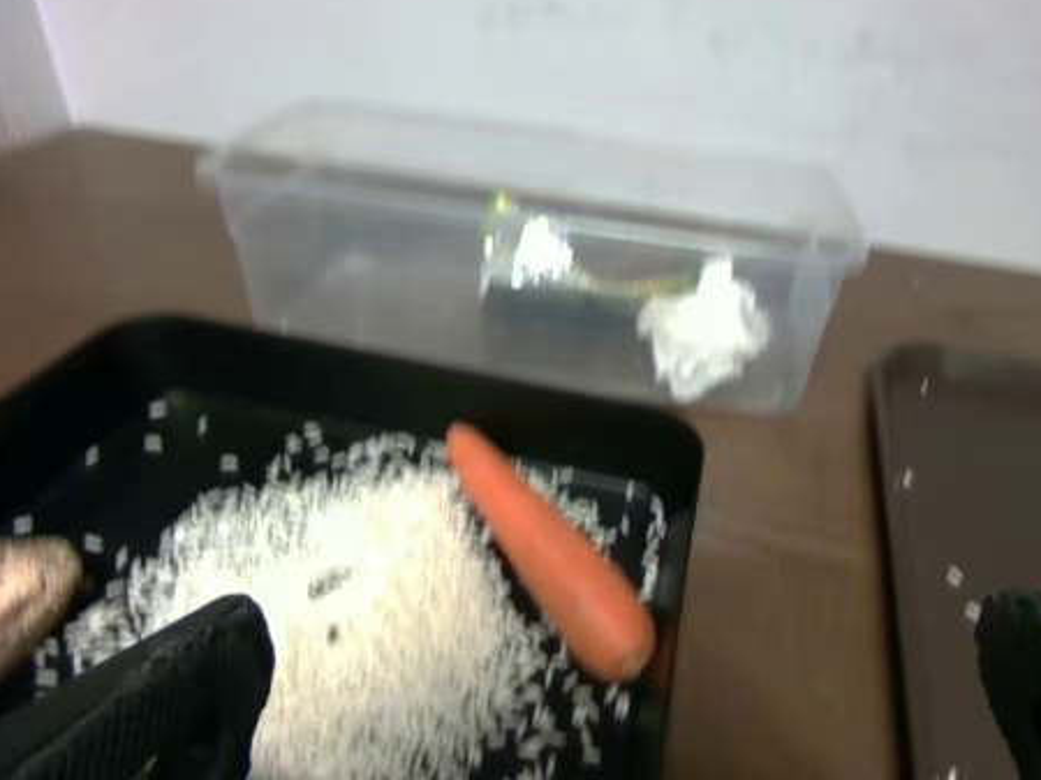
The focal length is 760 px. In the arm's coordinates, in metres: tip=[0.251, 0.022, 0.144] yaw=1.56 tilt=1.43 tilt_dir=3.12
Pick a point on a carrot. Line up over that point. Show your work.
Carrot: pixel (584, 593)
Going straight down, the gripper lands: below the image
Offset right in the image ≈ 0.002 m
Offset up in the image ≈ 0.110 m
Image right, in the arm's axes = (cos(yaw), sin(yaw)) = (cos(1.56), sin(1.56)) = (0.011, 1.000)
Image up, in the arm's axes = (-sin(yaw), cos(yaw)) = (-1.000, 0.011)
Move = offset right × image right + offset up × image up = 0.002 × (0.011, 1.000) + 0.110 × (-1.000, 0.011) = (-0.110, 0.003) m
Goal = tip + move = (0.251, 0.022) + (-0.110, 0.003) = (0.141, 0.025) m
Length of the move = √((-0.110)² + 0.003²) = 0.110 m
Lined up to begin with (within 0.02 m)? 0.110 ≥ 0.02, so no
